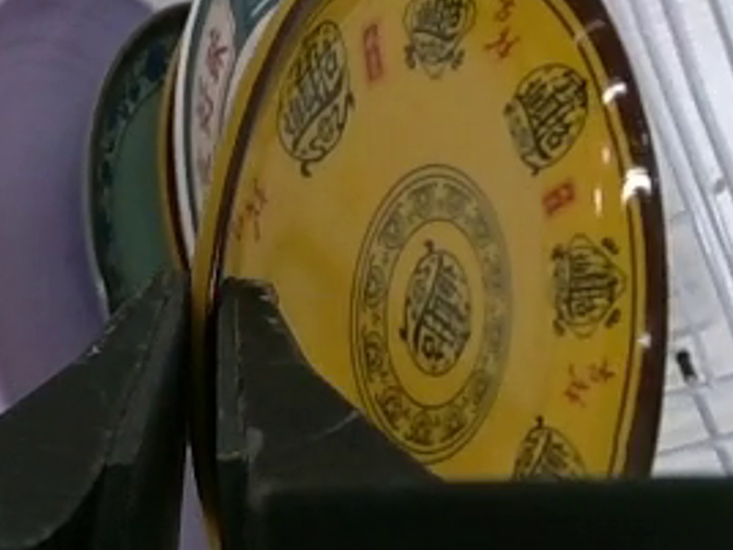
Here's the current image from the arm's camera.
For the point at (20,425) versus the point at (397,67), closer to the camera is the point at (20,425).
As the crow flies, the point at (201,403) to the point at (633,280) is 14.1 cm.
Depth comparison of the point at (411,354) and the point at (201,403): the farther is the point at (411,354).
The camera is separated from the point at (135,491) by 8.4 cm.
Looking at the point at (222,466) and the point at (633,280), the camera sits closer to the point at (222,466).
The real-world distance between the point at (397,67) and the point at (135,491) is approximately 12.0 cm.
